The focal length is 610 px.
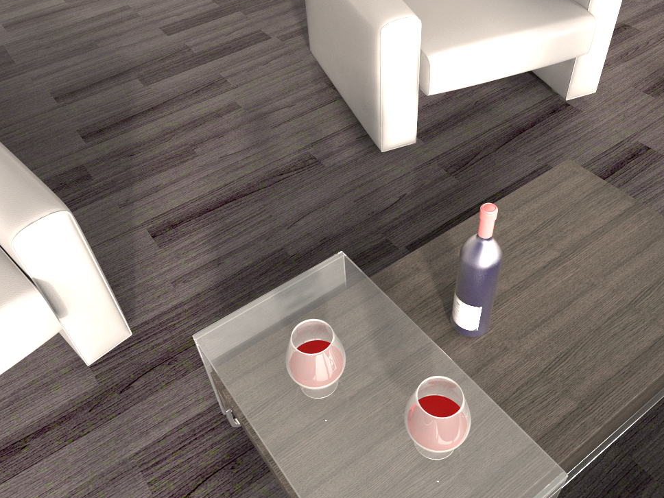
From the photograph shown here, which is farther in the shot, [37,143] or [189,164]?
[37,143]

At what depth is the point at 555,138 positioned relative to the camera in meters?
2.26

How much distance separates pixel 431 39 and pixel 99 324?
1.36 m

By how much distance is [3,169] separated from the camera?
1.45m

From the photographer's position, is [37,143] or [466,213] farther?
[37,143]

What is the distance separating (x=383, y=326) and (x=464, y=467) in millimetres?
333

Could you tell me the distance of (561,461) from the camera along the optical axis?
1.19 metres

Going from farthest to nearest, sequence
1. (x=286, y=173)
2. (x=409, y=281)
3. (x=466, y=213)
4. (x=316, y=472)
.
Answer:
(x=286, y=173), (x=466, y=213), (x=409, y=281), (x=316, y=472)

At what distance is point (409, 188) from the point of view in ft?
6.96

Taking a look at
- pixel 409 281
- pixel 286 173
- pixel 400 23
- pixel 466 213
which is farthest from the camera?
pixel 286 173

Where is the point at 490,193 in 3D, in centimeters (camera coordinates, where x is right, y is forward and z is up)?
(54, 208, 19)

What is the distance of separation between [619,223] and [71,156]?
6.41 feet

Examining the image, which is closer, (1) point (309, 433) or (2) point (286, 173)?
(1) point (309, 433)

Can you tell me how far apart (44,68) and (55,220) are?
6.04 feet

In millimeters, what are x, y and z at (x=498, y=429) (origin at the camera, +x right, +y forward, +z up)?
(308, 1134, -335)

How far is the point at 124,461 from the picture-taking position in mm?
1510

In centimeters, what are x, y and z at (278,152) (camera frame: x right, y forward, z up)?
(-20, 230, 37)

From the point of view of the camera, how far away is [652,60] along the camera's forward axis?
102 inches

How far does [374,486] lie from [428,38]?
1475mm

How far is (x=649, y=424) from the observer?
1486 mm

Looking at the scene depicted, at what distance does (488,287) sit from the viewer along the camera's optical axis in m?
1.26

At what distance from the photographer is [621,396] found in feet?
4.17

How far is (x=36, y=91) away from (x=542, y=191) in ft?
7.33
